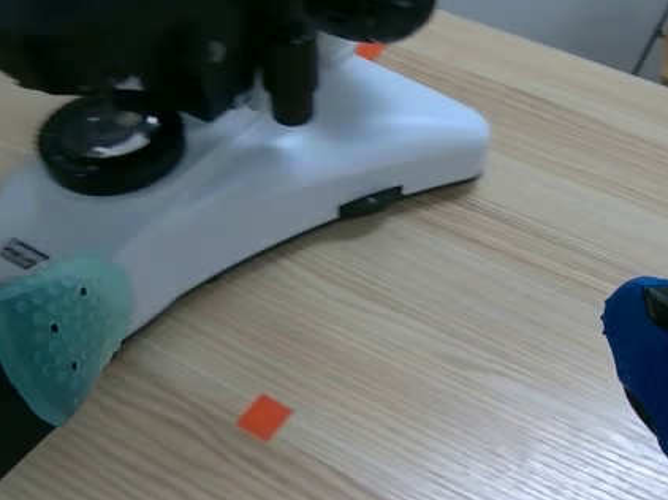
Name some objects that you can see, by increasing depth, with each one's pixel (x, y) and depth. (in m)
orange square sticker: [265, 416], 0.296 m
orange square sticker: [371, 51], 0.500 m

